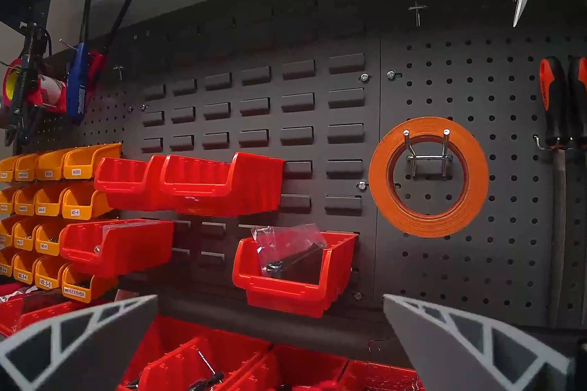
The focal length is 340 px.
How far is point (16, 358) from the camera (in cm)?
6.3
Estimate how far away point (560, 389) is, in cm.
5.2
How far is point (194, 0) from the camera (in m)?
0.73
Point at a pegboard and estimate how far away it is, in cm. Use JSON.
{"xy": [260, 69], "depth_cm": 52.8}
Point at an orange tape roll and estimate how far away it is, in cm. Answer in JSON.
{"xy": [427, 129], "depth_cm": 31.7}
